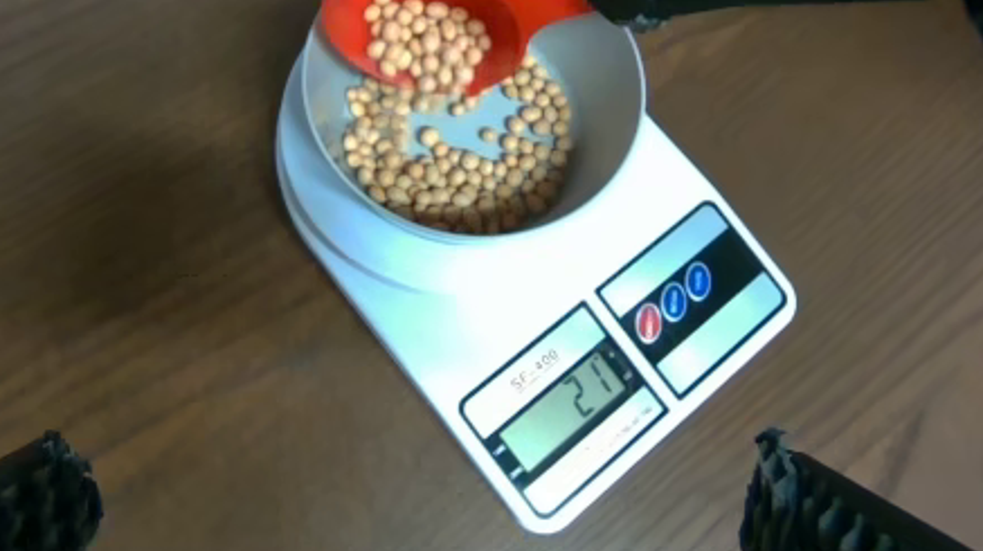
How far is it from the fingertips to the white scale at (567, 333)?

8.0 in

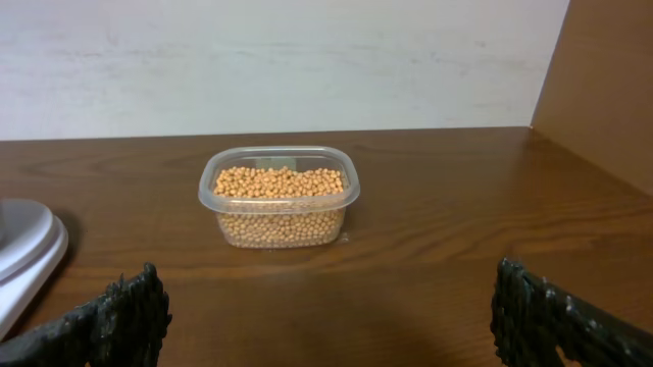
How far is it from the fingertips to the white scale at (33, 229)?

13.7 in

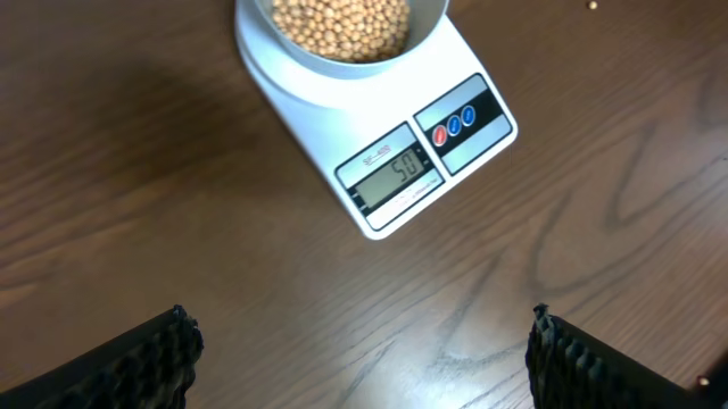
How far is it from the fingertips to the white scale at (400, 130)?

7.9 in

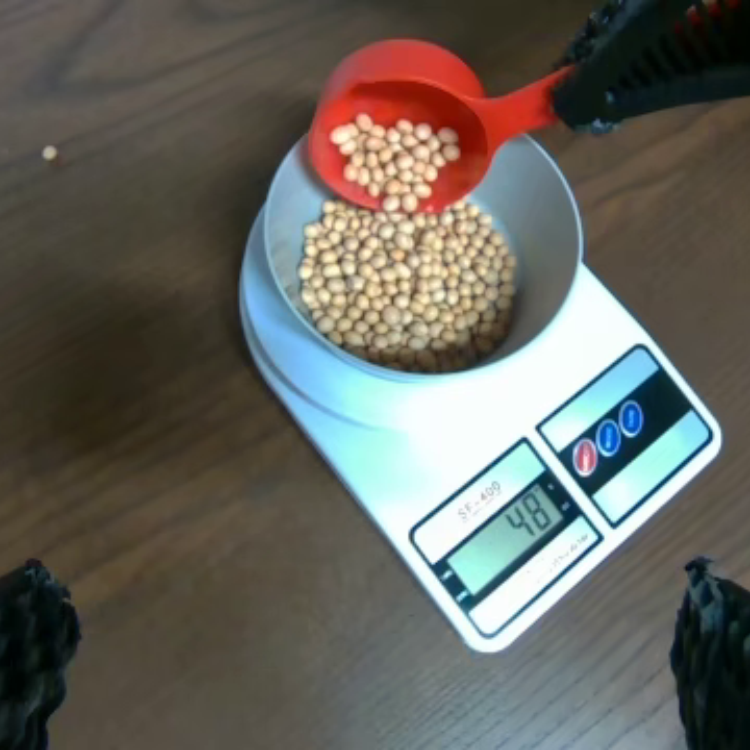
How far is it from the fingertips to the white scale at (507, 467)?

8.0 in

